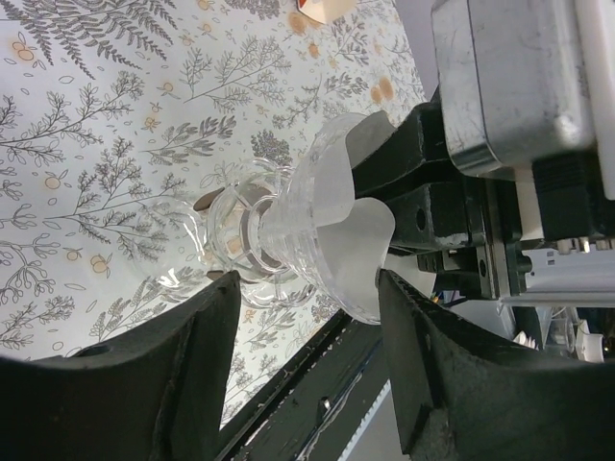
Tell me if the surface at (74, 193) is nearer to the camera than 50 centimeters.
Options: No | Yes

Yes

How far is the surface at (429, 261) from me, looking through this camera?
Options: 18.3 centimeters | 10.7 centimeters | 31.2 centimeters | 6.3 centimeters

18.3 centimeters

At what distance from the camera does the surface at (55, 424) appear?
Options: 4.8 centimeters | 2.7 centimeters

4.8 centimeters

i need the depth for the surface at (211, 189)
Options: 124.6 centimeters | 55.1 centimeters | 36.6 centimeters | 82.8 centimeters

36.6 centimeters

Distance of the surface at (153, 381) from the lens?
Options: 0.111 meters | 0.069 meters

0.069 meters

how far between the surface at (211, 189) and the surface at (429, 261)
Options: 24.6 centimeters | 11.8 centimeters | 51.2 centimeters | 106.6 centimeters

24.6 centimeters

